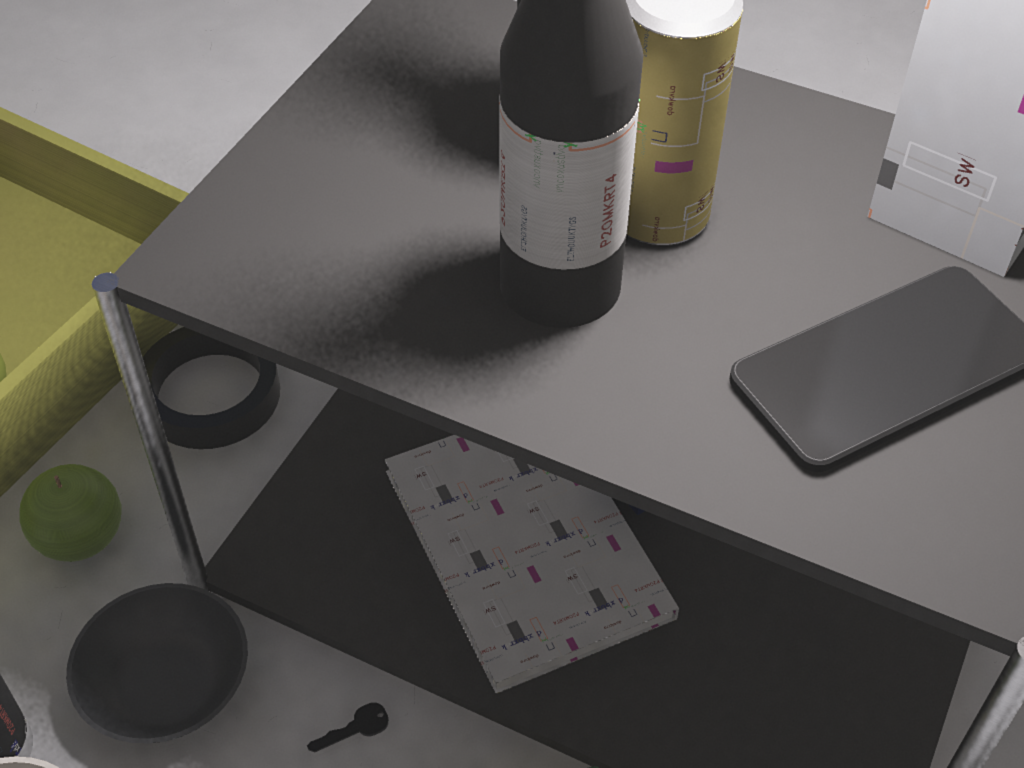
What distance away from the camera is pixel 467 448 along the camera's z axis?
3.114 feet

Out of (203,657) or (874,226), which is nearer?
(874,226)

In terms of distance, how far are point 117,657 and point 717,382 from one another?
0.435 meters

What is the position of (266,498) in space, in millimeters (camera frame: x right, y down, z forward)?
(-164, 77, 939)

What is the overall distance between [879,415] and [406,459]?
0.394m

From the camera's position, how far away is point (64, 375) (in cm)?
95.8

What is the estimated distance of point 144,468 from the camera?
96.8cm

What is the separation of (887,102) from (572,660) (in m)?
0.626

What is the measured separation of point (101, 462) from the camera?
97.1 cm

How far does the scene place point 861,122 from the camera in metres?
0.772

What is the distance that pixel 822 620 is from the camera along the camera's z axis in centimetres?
88.2

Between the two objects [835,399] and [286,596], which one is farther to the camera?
[286,596]

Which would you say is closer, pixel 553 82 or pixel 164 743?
pixel 553 82

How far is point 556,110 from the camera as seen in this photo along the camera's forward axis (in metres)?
0.573

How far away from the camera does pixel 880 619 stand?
34.77 inches

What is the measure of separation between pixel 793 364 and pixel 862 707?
11.57 inches

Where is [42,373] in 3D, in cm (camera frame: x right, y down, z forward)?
(-31.3, -0.7, 93.6)
